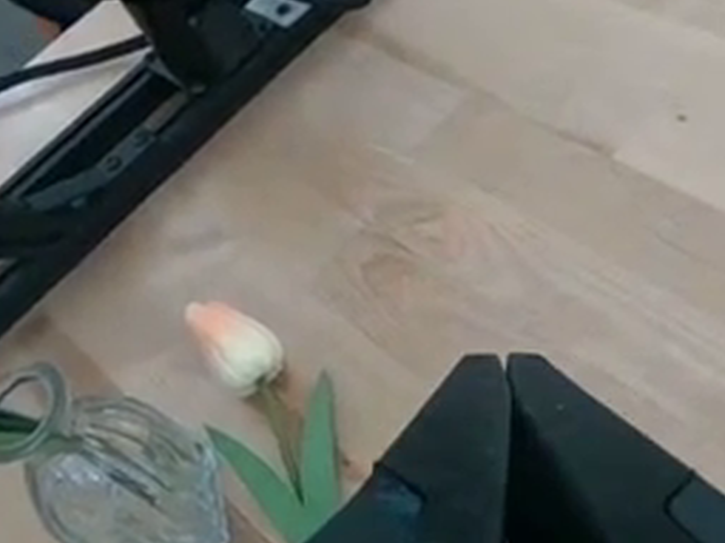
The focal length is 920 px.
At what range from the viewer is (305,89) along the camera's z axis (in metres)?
0.53

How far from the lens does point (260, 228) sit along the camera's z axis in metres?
0.48

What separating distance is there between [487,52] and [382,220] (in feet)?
0.39

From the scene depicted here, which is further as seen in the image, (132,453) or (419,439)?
(132,453)

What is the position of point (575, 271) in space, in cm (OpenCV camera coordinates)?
(9.6, 0.0, 40.7)

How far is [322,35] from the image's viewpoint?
0.55m

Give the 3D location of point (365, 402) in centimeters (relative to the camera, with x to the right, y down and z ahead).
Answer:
(0.2, 5.7, 40.7)

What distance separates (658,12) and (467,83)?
10.8 cm

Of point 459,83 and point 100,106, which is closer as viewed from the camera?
point 459,83

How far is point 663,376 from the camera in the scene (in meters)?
0.37

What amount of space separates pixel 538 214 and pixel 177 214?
201 mm

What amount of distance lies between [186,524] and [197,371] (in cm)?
8.4

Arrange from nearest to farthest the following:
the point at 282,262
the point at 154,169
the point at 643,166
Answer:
the point at 643,166
the point at 282,262
the point at 154,169

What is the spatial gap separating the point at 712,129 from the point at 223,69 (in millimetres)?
271

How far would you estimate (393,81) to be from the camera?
512mm

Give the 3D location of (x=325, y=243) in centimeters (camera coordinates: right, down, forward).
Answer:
(-1.8, -1.5, 46.5)

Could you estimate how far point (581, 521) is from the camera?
7.1 centimetres

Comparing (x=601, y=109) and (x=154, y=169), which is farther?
(x=154, y=169)

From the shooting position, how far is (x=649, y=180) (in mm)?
420

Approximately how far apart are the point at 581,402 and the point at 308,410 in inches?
13.01

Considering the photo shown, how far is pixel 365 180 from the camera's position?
47.8 centimetres

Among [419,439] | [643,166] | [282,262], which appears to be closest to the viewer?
[419,439]

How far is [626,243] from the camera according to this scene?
0.41 m
